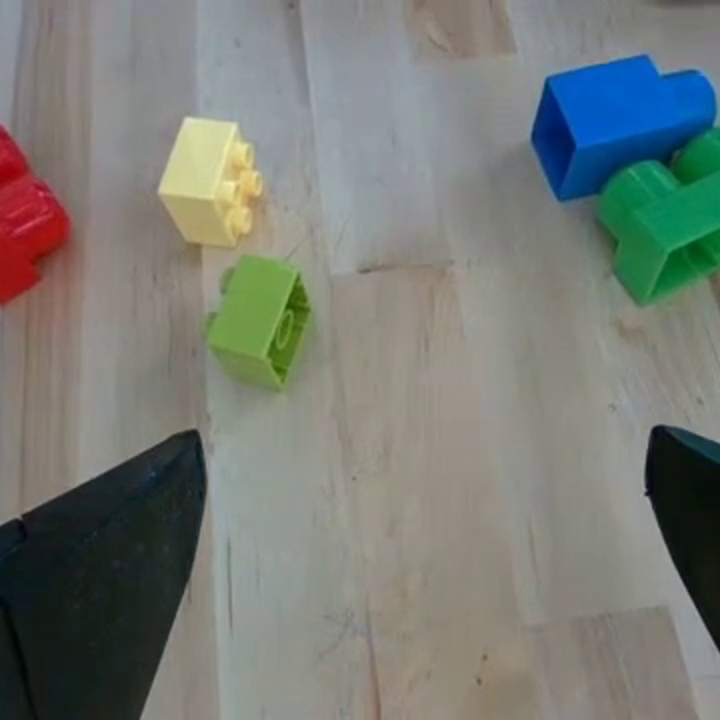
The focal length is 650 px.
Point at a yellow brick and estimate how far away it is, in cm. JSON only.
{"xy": [213, 181], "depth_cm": 21.4}
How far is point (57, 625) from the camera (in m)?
0.07
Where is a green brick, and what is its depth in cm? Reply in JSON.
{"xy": [689, 217], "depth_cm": 20.1}
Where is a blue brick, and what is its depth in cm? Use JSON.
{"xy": [621, 113], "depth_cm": 21.8}
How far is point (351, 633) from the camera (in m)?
0.19
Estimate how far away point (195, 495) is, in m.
0.10
